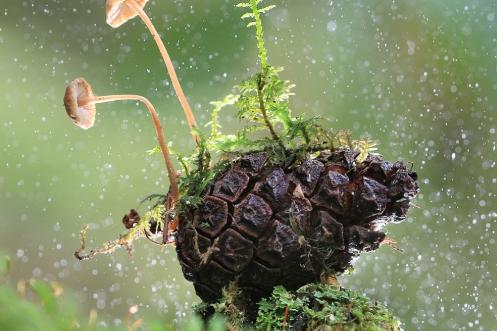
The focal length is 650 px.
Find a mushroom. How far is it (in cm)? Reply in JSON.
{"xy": [132, 8], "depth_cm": 13.0}
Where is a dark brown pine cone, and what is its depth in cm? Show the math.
Location: (288, 220)
Edge pixels: (177, 257), (416, 178)
Size in pixels = √((416 - 177)² + (257 - 178)²) = 252 px
Actual size ≈ 4.2 cm
Distance from the camera = focal length · actual size / size in pixels = 650 · 4.2 / 252 = 10.8 cm
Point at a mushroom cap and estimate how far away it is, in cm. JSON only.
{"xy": [79, 103], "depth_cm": 12.0}
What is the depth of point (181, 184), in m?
0.120
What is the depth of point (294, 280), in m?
0.112
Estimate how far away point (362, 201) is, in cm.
10.9
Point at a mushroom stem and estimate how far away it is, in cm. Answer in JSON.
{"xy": [168, 67], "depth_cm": 12.8}
